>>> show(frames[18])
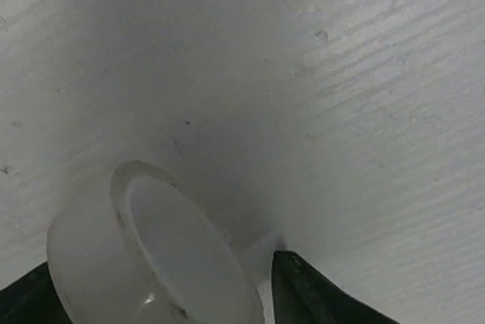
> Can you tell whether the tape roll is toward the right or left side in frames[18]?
left
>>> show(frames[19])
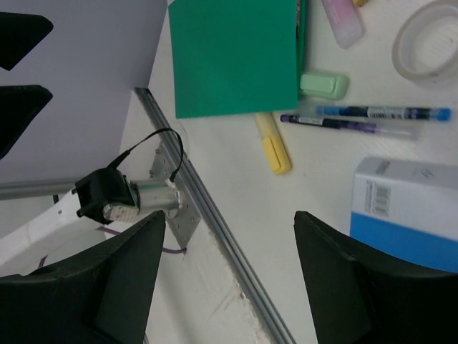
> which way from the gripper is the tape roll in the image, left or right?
right
